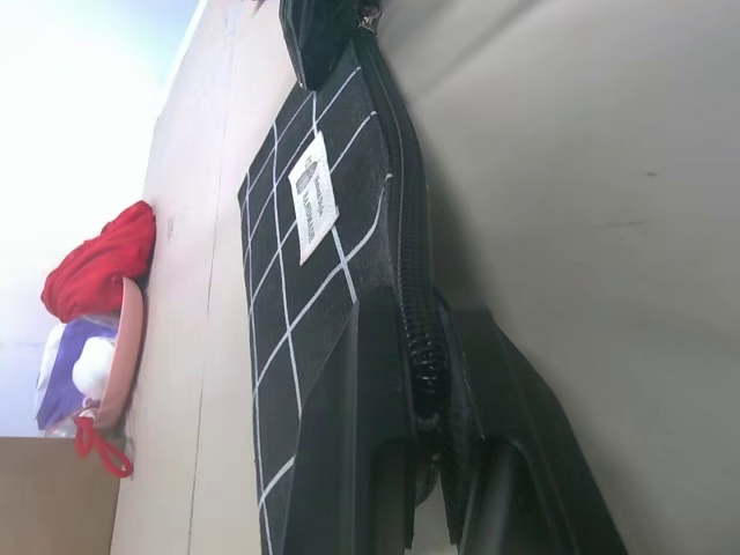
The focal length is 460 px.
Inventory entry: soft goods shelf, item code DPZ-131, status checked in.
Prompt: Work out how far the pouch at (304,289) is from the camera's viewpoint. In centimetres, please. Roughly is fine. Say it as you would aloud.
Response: fifteen centimetres

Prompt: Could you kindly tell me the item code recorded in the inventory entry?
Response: DPZ-131

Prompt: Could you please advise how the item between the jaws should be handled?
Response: Hold it gently near the zip and avoid snagging the fabric or the zip teeth.

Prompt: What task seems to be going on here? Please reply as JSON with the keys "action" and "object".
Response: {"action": "gripping or manipulating near the zip", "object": "black zip pouch with white grid lines"}

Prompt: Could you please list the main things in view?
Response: Black checked zip pouch, dark gripper jaws, pink container, red cloth

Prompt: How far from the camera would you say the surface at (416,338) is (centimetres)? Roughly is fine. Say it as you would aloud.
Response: eight centimetres

